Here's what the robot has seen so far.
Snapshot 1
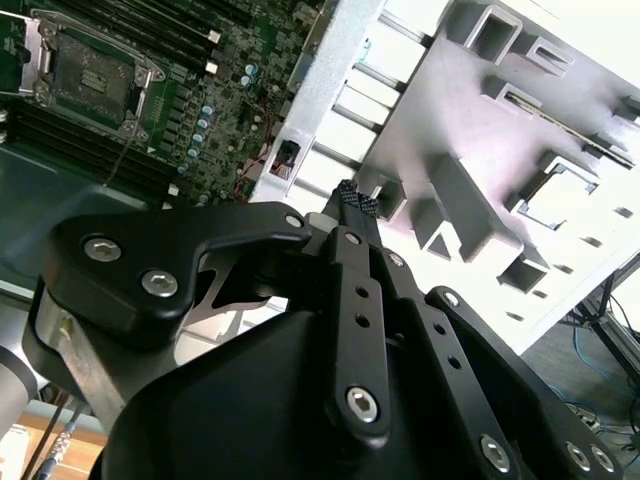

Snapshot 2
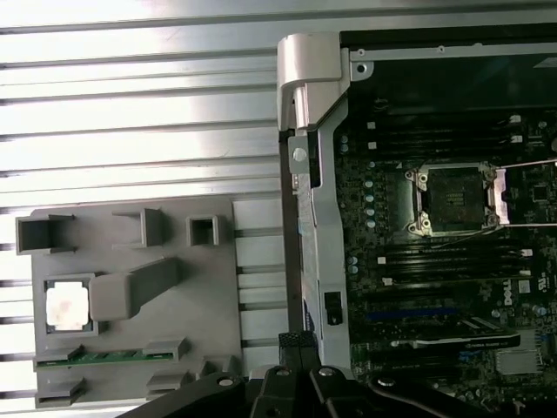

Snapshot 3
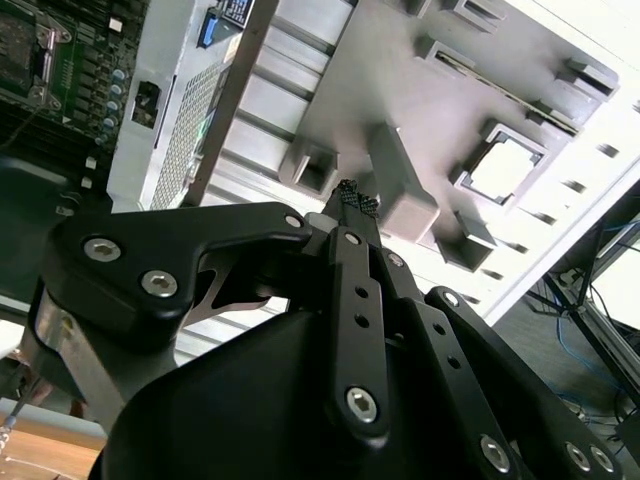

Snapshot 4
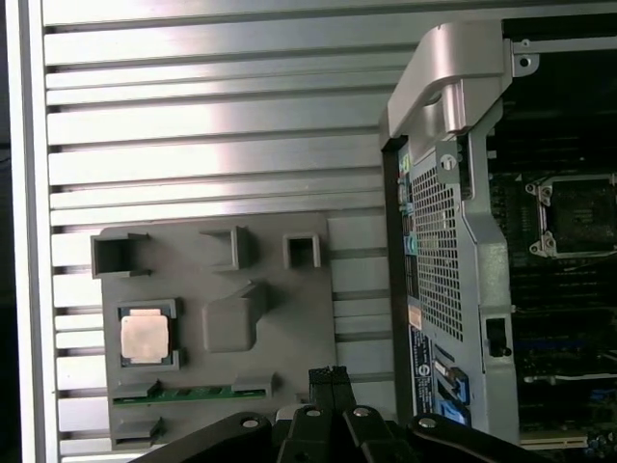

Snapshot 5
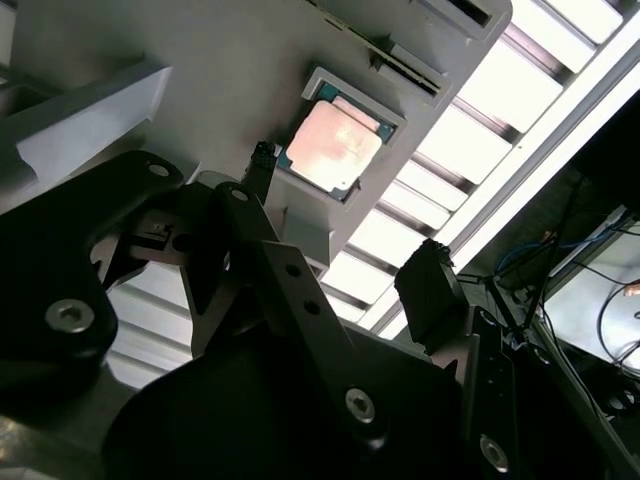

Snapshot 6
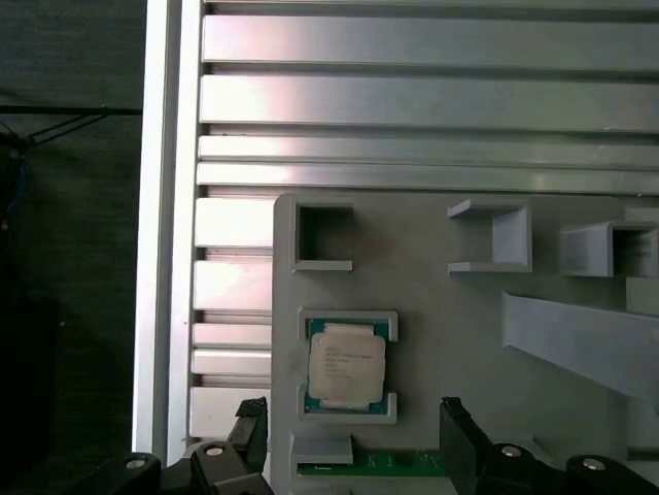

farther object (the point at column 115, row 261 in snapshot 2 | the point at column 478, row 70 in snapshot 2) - The point at column 115, row 261 in snapshot 2.
